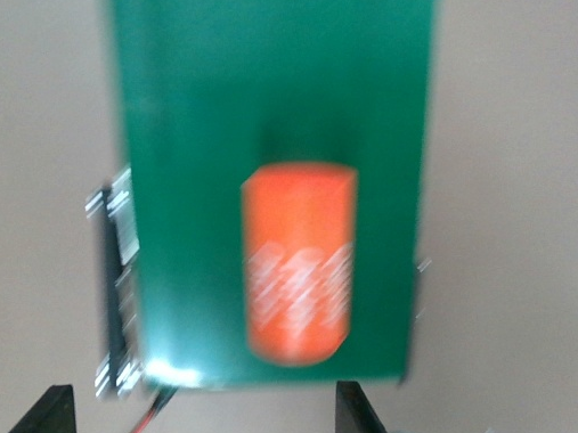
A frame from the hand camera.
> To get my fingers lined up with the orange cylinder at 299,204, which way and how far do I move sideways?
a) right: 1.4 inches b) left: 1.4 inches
a)
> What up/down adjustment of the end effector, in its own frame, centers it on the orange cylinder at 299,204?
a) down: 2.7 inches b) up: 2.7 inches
b)
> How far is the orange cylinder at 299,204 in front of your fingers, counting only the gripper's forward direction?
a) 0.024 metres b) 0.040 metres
a)
